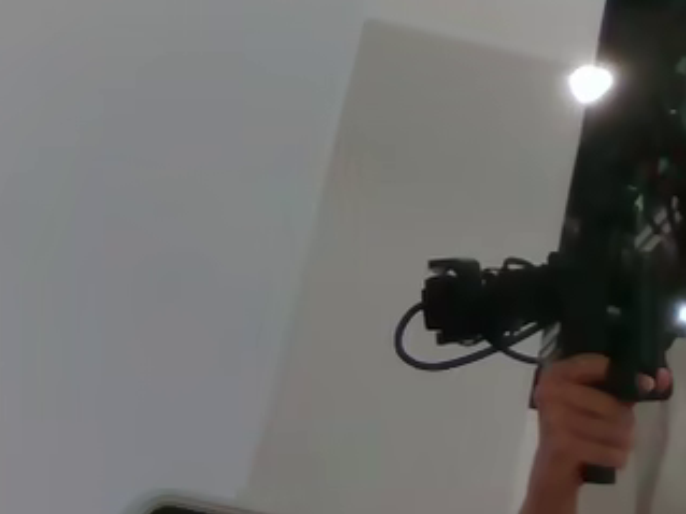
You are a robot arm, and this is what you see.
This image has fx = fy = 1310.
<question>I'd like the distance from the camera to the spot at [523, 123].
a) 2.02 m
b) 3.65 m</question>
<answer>a)</answer>
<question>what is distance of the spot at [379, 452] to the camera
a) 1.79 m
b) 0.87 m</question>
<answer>a)</answer>
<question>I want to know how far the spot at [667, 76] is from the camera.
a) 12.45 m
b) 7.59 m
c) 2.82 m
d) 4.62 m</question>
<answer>d)</answer>
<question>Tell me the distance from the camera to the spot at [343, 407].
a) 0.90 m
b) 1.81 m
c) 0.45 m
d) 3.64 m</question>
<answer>b)</answer>
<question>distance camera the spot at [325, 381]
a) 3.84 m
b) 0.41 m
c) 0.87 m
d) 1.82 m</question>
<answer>d)</answer>
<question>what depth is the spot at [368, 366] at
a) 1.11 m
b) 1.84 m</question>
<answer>b)</answer>
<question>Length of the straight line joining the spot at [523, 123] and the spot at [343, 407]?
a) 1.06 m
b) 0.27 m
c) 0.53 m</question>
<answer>c)</answer>
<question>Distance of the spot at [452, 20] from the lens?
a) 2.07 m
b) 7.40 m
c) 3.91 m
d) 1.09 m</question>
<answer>a)</answer>
